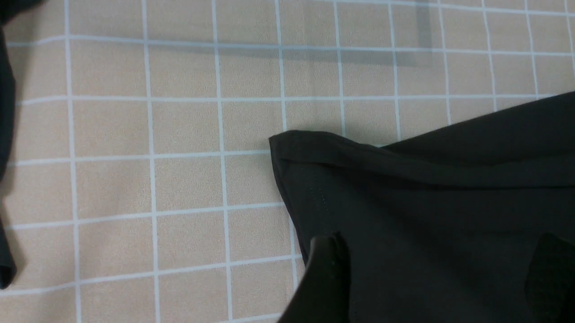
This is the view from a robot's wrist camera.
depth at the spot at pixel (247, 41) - 0.303 m
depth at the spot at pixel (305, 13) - 0.318 m
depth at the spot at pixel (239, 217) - 0.288 m
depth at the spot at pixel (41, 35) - 0.261 m
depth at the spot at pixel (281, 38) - 0.310 m
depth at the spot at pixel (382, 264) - 0.304 m
